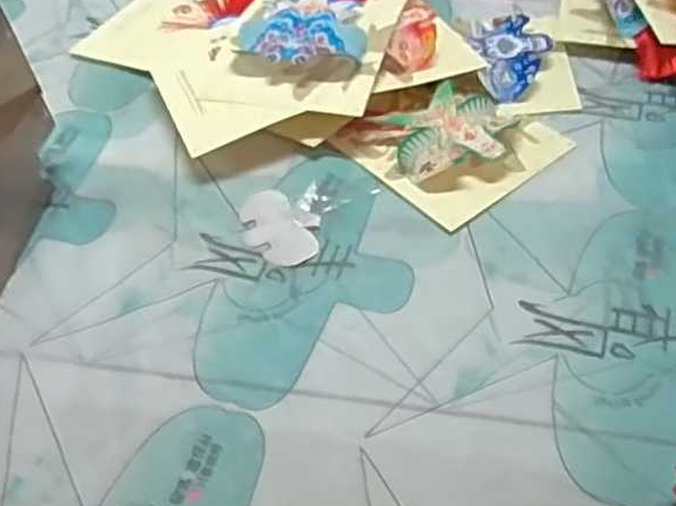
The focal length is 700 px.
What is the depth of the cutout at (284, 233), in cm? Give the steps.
Edges: (239, 217), (320, 217)
Physical size ~ 7.4 cm
Apparent size = 320 - 239 = 81 px
Depth = focal length * physical size / apparent size = 700 * 7.4 / 81 = 64.0 cm
